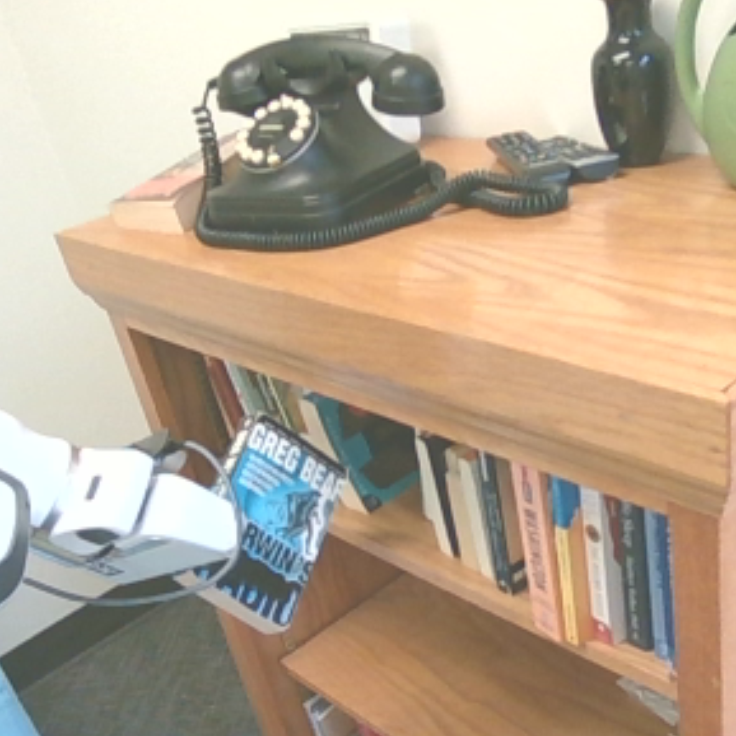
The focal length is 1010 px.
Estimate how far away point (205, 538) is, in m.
0.743
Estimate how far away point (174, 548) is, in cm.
76.9
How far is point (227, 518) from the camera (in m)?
0.758
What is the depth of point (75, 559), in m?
0.762
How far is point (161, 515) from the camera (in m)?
0.729
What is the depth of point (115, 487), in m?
0.723
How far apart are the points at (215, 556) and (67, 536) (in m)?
0.106
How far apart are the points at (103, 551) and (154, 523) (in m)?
0.078
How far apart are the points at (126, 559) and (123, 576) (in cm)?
5.2
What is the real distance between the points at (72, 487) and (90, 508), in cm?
2.4
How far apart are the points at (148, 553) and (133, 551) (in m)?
0.016
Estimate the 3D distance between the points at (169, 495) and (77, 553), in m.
0.088
